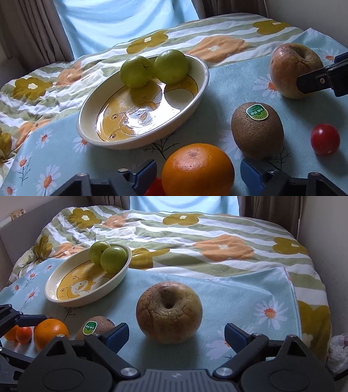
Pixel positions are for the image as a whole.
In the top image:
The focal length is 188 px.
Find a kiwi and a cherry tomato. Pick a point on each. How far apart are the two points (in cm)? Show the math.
Kiwi: at (257, 132), depth ≈ 15.6 cm
Cherry tomato: at (325, 139), depth ≈ 14.3 cm
Difference across the image ≈ 6.6 cm
Depth difference = 15.6 − 14.3 = 1.3 cm
Distance = √(difference across the image² + depth difference²) = √(6.6² + 1.3²) = 6.7 cm
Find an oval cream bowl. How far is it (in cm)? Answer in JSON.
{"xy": [91, 107], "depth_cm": 26.0}
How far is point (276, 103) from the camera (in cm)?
21.8
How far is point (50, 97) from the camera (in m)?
0.843
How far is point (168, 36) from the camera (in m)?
0.970
